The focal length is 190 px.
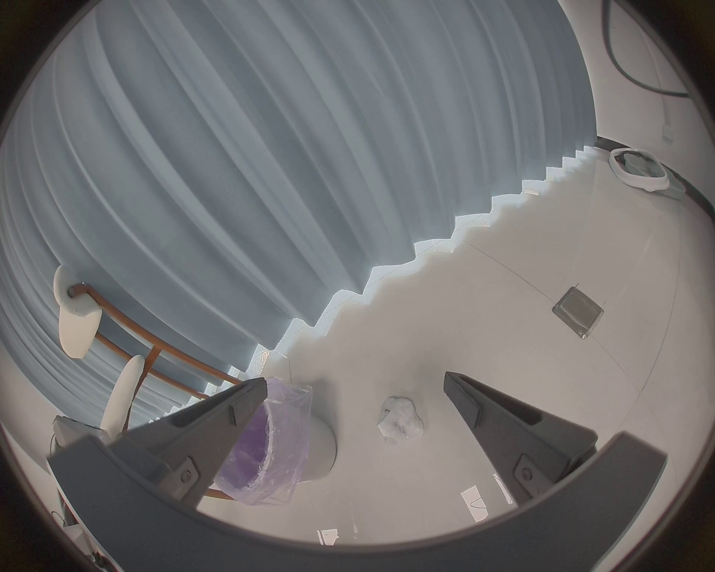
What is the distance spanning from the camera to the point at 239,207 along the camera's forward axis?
43.1 centimetres

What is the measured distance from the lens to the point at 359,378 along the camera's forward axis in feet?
1.586

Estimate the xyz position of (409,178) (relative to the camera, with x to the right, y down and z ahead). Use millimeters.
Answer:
(147, -303, 494)

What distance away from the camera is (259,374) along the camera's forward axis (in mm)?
666

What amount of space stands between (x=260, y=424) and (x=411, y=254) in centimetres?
65.2

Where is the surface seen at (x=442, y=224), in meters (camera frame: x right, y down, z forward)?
(0.283, -0.203, 0.595)

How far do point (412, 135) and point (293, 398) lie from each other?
0.678 metres

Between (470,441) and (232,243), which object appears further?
(232,243)

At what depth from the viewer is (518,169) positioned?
20.77 inches

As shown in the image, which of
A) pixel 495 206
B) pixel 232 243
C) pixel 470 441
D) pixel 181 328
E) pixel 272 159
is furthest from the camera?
pixel 495 206

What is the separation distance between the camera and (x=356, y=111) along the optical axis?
0.356 m

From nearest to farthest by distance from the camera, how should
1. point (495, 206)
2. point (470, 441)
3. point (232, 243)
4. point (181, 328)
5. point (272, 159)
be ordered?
point (470, 441), point (272, 159), point (232, 243), point (181, 328), point (495, 206)

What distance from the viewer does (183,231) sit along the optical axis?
0.417m

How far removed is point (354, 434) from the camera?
391 millimetres

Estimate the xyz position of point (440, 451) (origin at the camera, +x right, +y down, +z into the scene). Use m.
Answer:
(0.164, 0.328, 0.289)

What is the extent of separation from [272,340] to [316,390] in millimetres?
271

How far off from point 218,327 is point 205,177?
0.513 metres

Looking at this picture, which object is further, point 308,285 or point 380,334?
point 308,285

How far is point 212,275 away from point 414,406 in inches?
25.56

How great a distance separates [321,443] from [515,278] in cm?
61.4

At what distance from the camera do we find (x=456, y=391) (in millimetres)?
85

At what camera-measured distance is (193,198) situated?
333 mm

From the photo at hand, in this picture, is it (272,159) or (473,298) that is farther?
(473,298)
